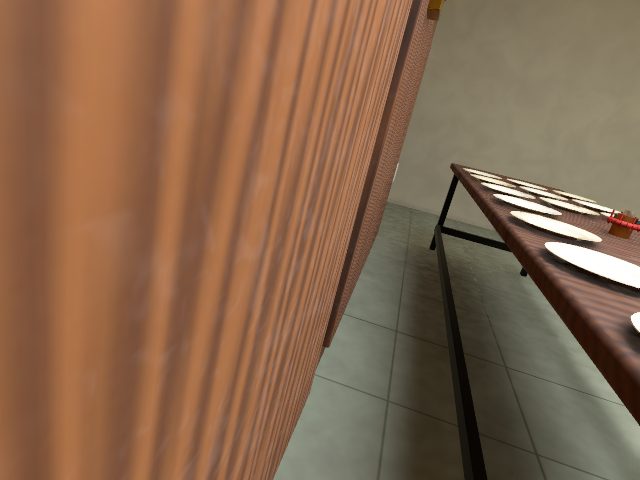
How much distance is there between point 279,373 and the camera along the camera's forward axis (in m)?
0.544

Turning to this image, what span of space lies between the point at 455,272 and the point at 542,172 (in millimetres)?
2440

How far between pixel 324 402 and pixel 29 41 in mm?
1456

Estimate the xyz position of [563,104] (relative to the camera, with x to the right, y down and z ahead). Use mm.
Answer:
(2746, -1528, 4364)

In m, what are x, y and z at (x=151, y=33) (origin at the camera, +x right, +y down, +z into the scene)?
(-0.055, -0.068, 0.127)

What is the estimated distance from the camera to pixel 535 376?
6.161 ft

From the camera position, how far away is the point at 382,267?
2.809 m

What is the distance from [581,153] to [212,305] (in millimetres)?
5312

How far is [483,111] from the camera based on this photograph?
15.026ft

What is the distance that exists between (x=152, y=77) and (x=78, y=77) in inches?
1.22

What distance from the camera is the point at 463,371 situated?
53.07 inches

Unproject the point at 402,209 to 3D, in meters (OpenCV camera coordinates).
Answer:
(1.043, -0.386, 4.891)

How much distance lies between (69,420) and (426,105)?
507.3 cm

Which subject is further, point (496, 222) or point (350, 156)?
point (496, 222)

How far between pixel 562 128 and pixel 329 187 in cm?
494.7

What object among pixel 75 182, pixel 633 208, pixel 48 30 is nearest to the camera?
pixel 48 30

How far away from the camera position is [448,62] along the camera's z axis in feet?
14.873

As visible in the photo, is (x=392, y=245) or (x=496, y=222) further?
(x=392, y=245)

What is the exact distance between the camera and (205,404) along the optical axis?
28.2cm

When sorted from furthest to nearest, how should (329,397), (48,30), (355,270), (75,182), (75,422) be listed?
(355,270) → (329,397) → (75,422) → (75,182) → (48,30)

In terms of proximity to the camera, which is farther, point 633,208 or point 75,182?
point 633,208

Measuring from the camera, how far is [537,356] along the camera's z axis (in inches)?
81.50

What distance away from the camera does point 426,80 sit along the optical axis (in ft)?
15.226
